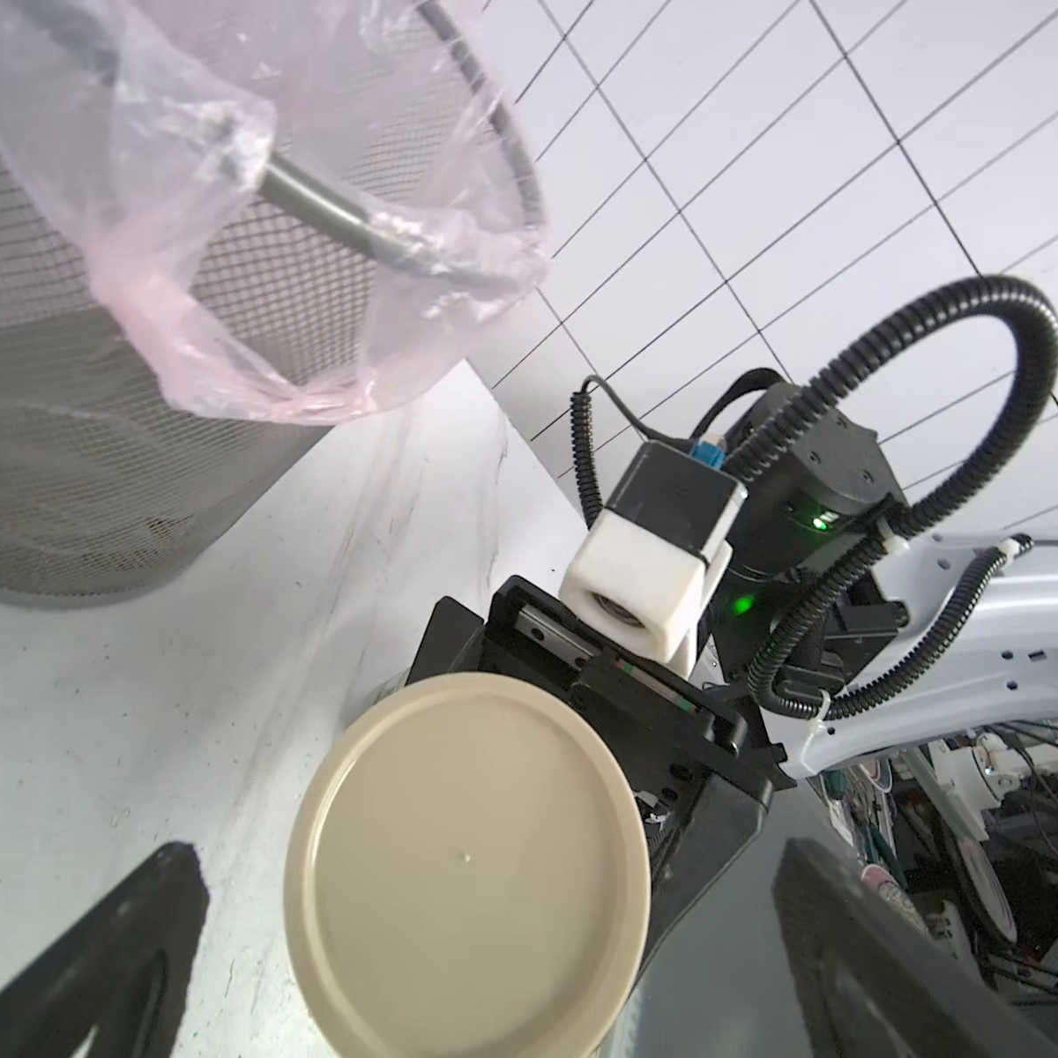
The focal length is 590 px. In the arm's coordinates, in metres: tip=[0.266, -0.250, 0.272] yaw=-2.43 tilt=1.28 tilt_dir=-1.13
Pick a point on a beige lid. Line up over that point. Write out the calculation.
Beige lid: pixel (466, 871)
Spot straight below the gripper: (306, 919)
Offset right in the picture ≈ 0.025 m
Offset up in the picture ≈ 0.009 m
Picture right, in the arm's axes = (cos(yaw), sin(yaw)) = (cos(-2.43), sin(-2.43)) = (-0.757, -0.653)
Picture up, in the arm's axes = (-sin(yaw), cos(yaw)) = (0.653, -0.757)
Move = offset right * picture right + offset up * picture up = 0.025 * (-0.757, -0.653) + 0.009 * (0.653, -0.757) = (-0.013, -0.023) m
Target = tip + move = (0.266, -0.250) + (-0.013, -0.023) = (0.253, -0.273) m
Distance to move = sqrt((-0.013)^2 + (-0.023)^2) = 0.026 m
Already lined up (within 0.02 m)? 0.026 >= 0.02, so no
